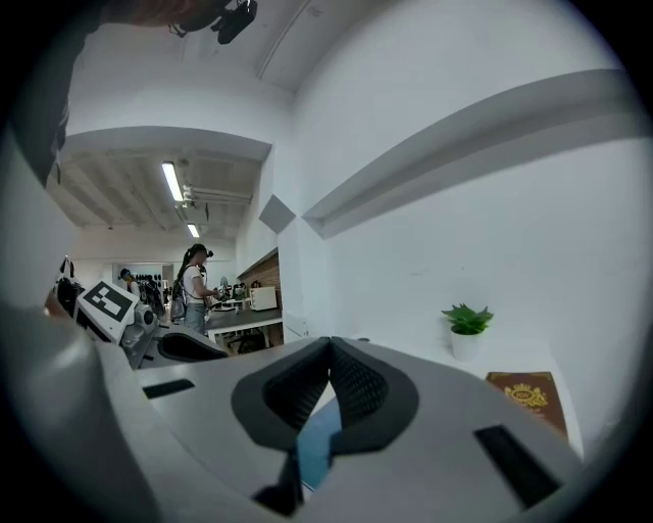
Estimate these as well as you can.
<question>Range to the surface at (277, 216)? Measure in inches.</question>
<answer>~41.1 in</answer>
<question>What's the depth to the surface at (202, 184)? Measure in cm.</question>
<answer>~232.9 cm</answer>
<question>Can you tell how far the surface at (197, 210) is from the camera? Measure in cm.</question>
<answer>~266.3 cm</answer>
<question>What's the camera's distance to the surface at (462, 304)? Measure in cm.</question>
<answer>~41.1 cm</answer>
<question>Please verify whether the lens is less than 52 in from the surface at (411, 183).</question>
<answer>yep</answer>
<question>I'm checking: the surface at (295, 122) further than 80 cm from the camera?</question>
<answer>yep</answer>
